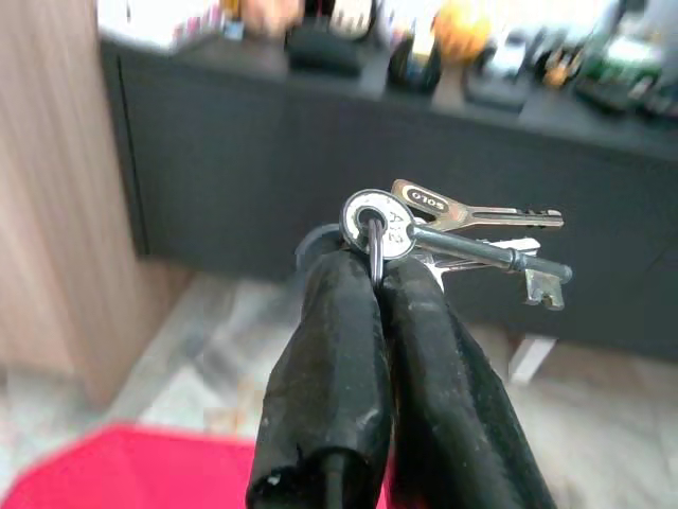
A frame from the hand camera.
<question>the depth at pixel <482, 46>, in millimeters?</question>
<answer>I'd say 751 mm.</answer>
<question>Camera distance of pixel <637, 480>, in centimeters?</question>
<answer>Depth: 78.4 cm.</answer>
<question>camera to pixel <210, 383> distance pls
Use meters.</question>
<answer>It's roughly 0.821 m from the lens.</answer>
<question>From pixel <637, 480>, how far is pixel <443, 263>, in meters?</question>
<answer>Approximately 0.964 m.</answer>
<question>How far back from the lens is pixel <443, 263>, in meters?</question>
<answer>It's 0.104 m away.</answer>
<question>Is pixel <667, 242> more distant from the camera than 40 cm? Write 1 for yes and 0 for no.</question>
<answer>1</answer>
